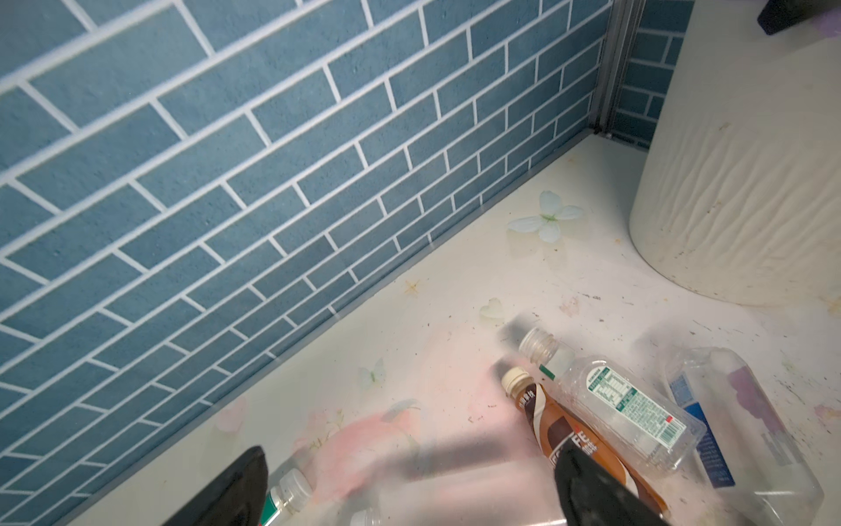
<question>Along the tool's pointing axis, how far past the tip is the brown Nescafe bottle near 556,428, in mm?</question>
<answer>Around 136 mm forward.</answer>
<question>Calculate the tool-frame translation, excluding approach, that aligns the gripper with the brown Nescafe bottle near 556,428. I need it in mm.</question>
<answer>It's 146 mm to the right and 156 mm down.</answer>
